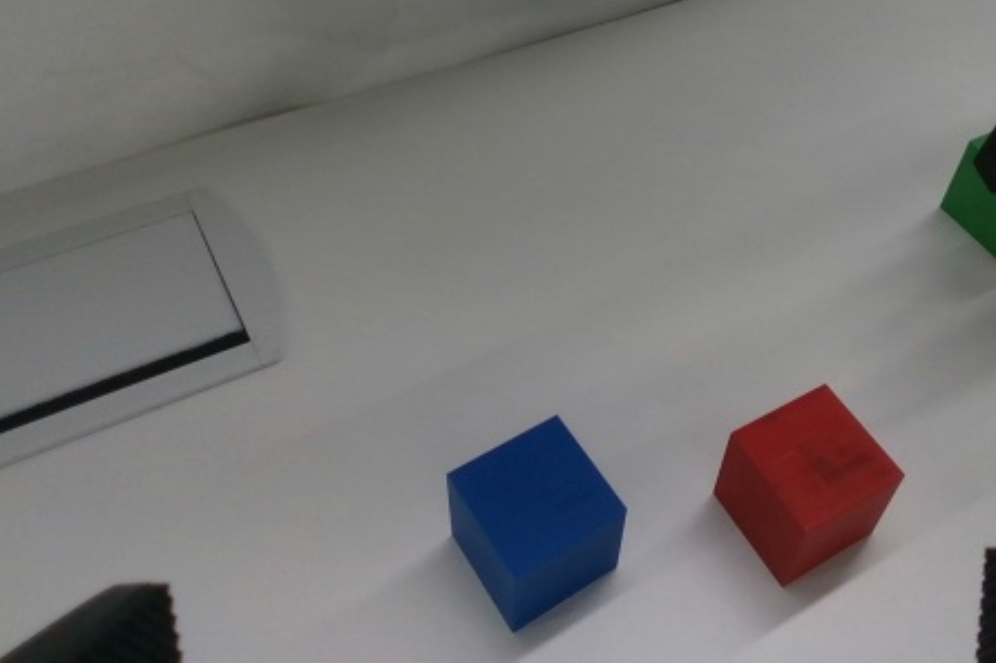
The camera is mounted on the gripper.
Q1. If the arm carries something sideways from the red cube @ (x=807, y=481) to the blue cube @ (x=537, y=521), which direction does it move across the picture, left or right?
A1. left

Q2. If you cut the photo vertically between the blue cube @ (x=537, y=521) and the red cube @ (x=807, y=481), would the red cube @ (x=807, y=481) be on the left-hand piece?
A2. no

